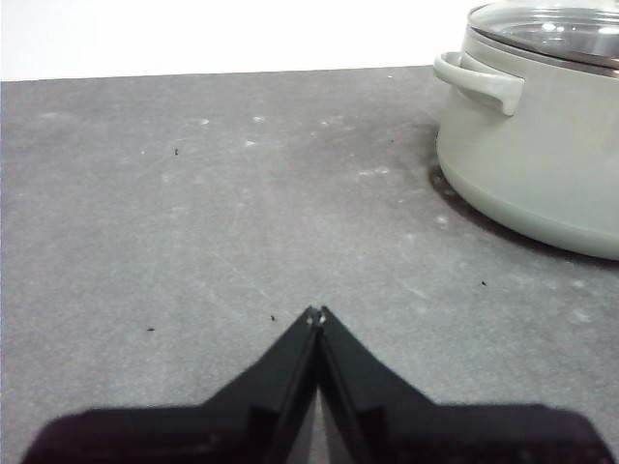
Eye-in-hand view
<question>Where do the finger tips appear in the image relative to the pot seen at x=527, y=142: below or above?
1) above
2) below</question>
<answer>2</answer>
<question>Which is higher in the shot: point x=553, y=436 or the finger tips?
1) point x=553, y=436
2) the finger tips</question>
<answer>2</answer>
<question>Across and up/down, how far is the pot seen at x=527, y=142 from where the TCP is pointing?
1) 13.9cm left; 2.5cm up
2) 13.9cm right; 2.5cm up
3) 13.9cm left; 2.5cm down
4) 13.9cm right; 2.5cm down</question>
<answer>2</answer>
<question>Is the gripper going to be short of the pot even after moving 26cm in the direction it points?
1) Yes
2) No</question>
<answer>2</answer>
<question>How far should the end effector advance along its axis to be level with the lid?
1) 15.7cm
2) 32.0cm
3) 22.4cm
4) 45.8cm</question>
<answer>2</answer>
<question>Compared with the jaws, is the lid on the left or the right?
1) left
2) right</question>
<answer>2</answer>
